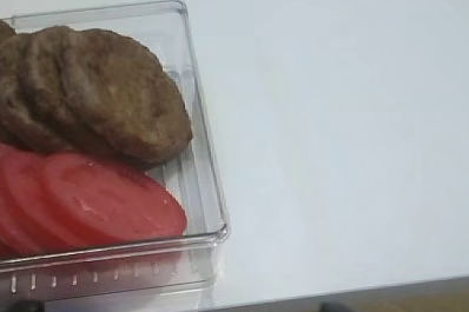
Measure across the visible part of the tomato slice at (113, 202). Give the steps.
Actual size ≈ 7.9 cm
Endpoints: (43, 189), (186, 217)
Size in pixels = √((186 - 43)² + (217 - 189)²) = 146 px
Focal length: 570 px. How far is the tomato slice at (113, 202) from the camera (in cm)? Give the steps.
Distance = focal length × actual size / size in pixels = 570 × 7.9 / 146 = 30.8 cm
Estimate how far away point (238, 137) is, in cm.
36.8
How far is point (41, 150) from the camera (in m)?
0.317
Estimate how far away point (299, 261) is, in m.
0.313
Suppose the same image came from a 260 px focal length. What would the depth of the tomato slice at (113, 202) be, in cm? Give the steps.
Distance = focal length × actual size / size in pixels = 260 × 7.9 / 146 = 14.1 cm
